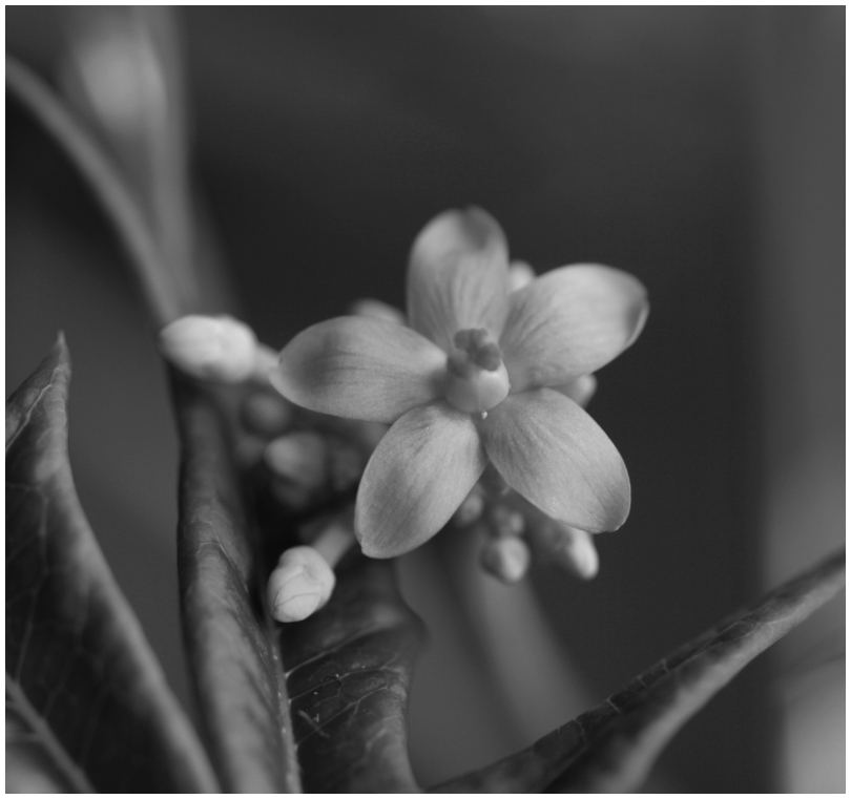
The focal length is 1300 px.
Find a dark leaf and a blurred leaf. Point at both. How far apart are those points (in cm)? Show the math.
Dark leaf: at (76, 629), depth ≈ 4.4 cm
Blurred leaf: at (228, 610), depth ≈ 4.6 cm
Difference across the image ≈ 0.5 cm
Depth difference = 4.6 - 4.4 = 0.2 cm
Distance = sqrt(difference across the image^2 + depth difference^2) = sqrt(0.5^2 + 0.2^2) = 0.5 cm
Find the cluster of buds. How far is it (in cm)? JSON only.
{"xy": [339, 463], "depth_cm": 5.6}
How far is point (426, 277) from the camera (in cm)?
5.4
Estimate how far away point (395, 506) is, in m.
0.049
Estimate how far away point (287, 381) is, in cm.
5.1
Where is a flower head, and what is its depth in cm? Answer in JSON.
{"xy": [475, 384], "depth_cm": 5.1}
